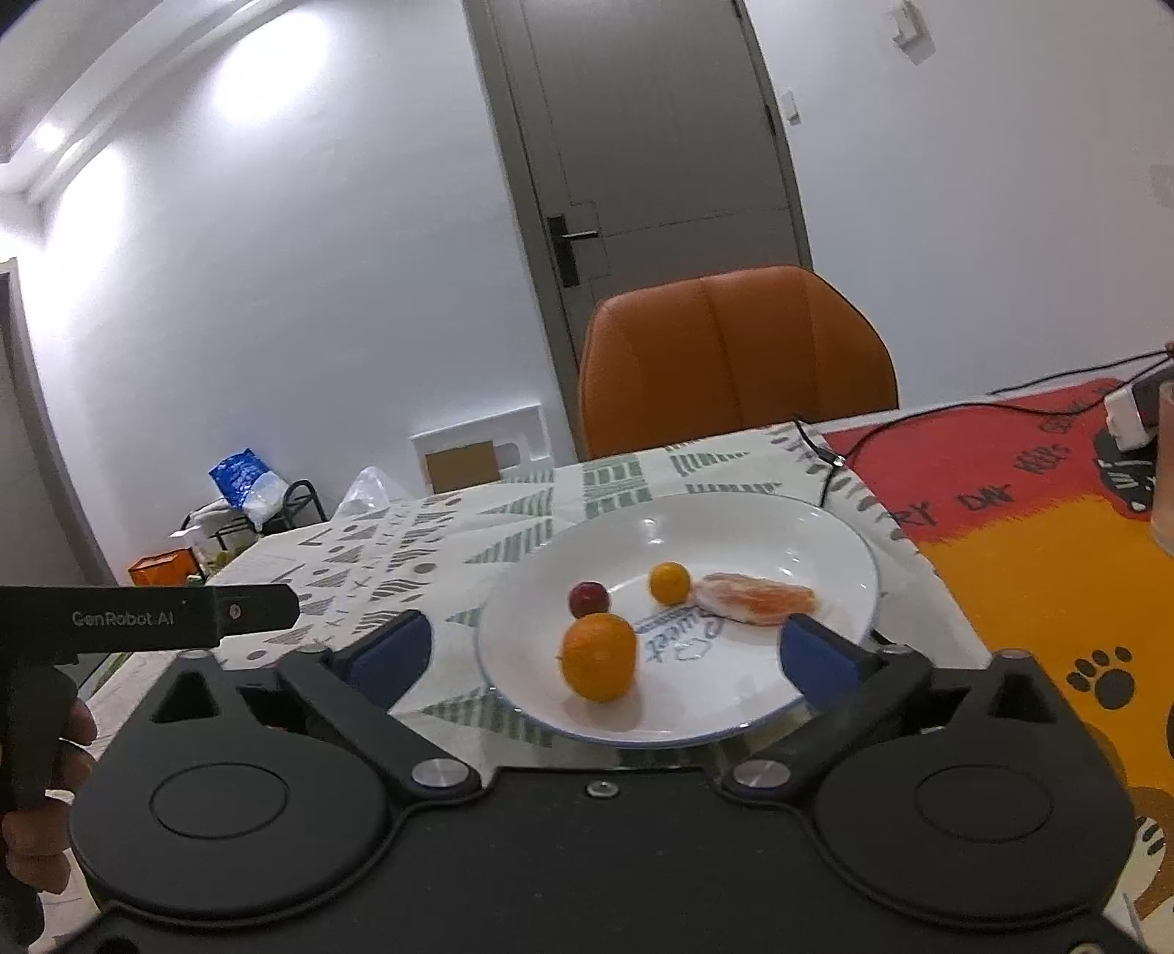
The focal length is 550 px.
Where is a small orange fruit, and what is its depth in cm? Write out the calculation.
Position in the image: (670, 582)
Opposite edges: (669, 561), (669, 606)
Size in the image = 606 − 561 = 45 px
True size ≈ 2.5 cm
Distance from the camera = focal length × true size ÷ size in the image = 550 × 2.5 ÷ 45 = 30.6 cm
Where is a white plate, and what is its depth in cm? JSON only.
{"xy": [734, 705], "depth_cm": 22.7}
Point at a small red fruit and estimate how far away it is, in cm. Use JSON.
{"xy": [589, 599], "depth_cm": 30.4}
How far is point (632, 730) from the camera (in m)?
0.226
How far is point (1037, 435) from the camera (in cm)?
39.7
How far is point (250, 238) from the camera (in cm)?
152.1
